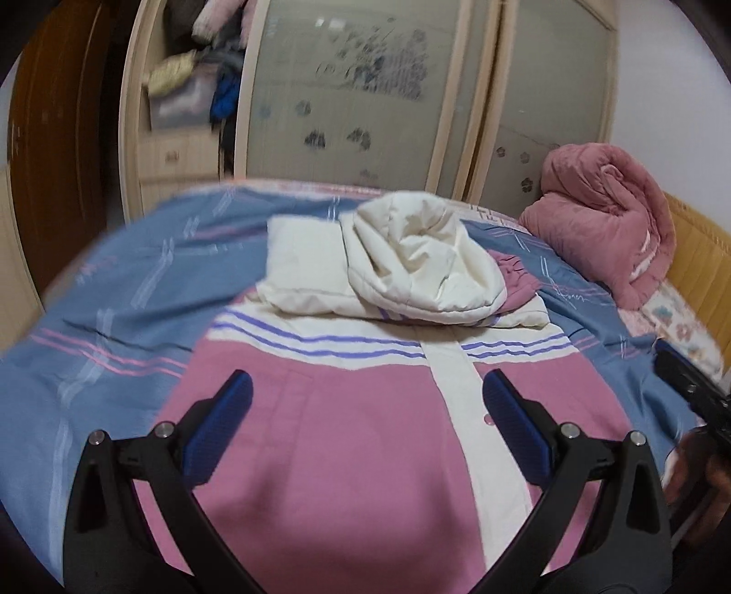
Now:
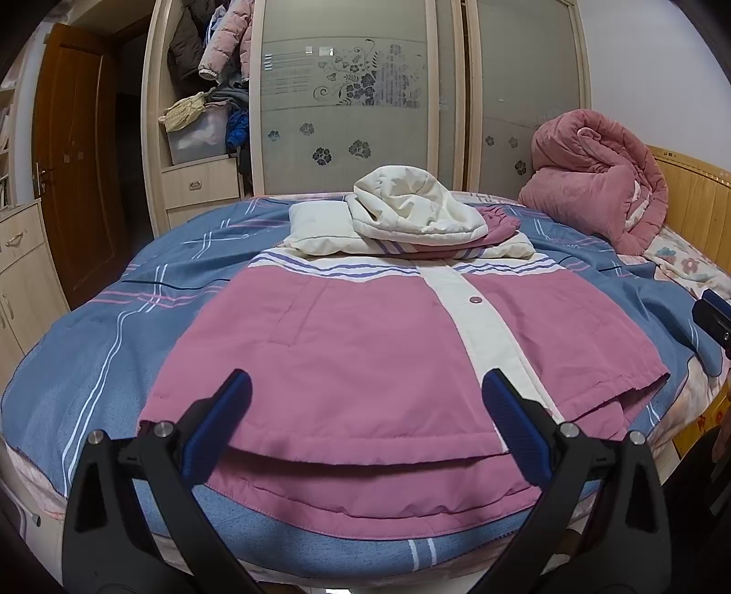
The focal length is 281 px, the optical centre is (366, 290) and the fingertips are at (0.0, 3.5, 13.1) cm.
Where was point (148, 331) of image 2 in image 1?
[97, 418]
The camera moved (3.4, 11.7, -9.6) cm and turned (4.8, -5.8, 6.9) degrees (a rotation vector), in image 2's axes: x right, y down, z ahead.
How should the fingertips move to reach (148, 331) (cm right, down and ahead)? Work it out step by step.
Match in image 1: (97, 418)
Lens distortion: too large to triangulate
Estimated depth ~ 24.3 cm
Right of the camera ~ -24.5 cm
Down from the camera ~ 4.6 cm
From the fingertips = (right, down, depth) - fingertips = (-24.5, 4.6, 24.3) - (0.0, 3.5, 13.1) = (-24.5, 1.1, 11.2) cm
Would closing now pinch that exact spot? no
